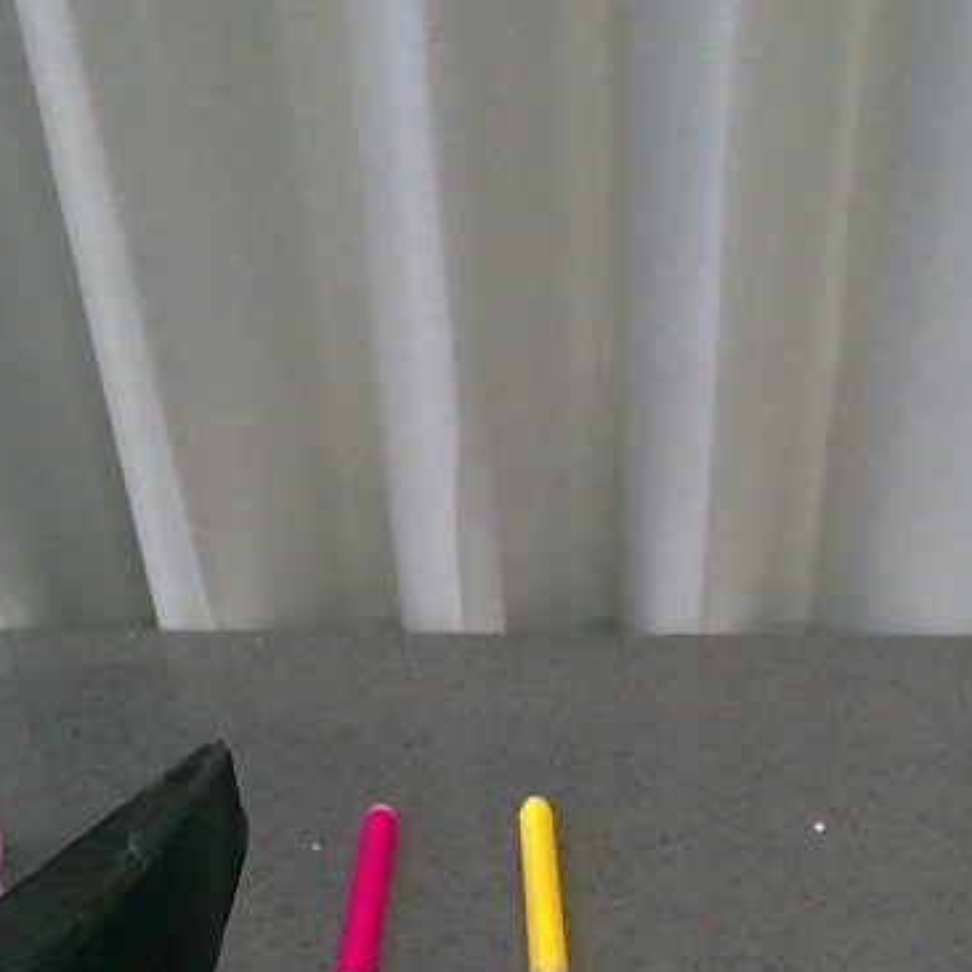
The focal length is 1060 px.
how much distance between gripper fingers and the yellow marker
37.7 centimeters away.
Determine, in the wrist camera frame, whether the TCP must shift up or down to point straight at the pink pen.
Down, as the camera sees it.
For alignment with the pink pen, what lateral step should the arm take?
About 9.8 centimeters left, I think.
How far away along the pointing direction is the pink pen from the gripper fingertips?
Estimated 24.2 centimeters.
